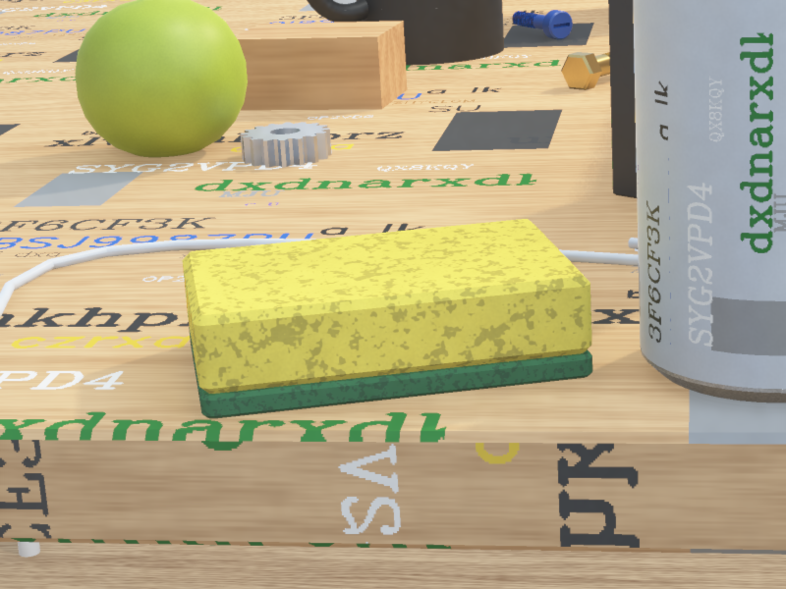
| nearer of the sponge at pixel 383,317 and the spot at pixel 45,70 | the sponge at pixel 383,317 |
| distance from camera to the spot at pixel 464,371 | 42.9 cm |
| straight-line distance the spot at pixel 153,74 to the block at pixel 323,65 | 12.5 cm |
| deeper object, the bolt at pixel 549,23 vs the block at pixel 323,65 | the bolt |
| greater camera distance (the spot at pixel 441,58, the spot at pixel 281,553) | the spot at pixel 281,553 |
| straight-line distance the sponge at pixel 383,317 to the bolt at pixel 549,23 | 53.5 cm |
